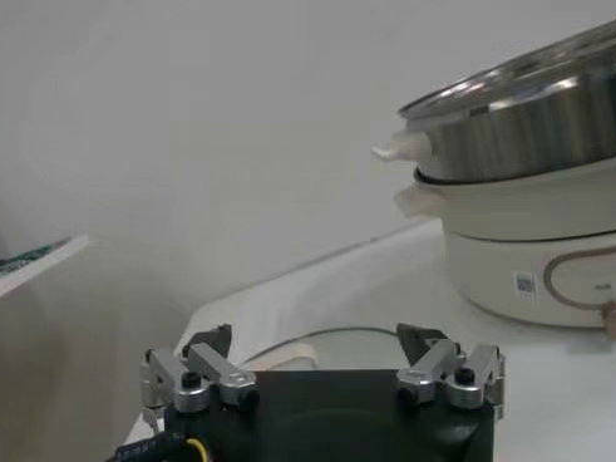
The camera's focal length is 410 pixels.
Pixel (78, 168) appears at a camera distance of 28 in.
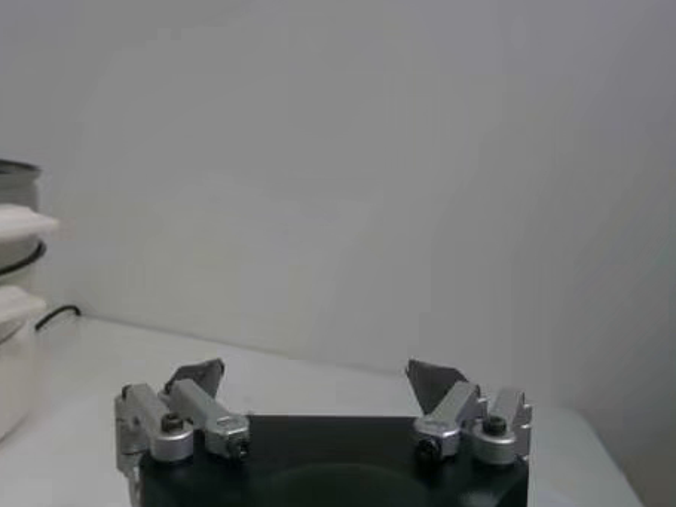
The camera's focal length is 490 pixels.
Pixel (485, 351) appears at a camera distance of 23 in.
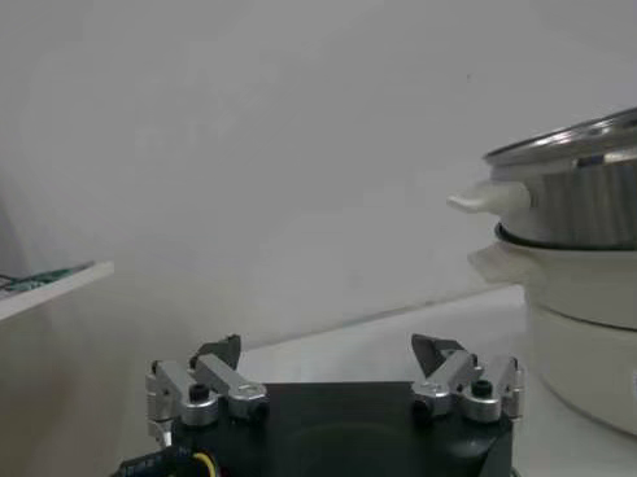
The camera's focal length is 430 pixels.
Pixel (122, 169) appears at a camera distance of 27 in.
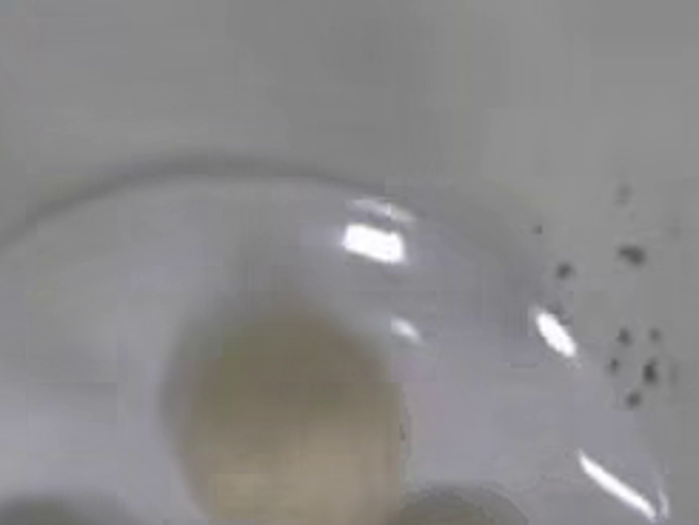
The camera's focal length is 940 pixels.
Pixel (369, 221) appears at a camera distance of 14 in.
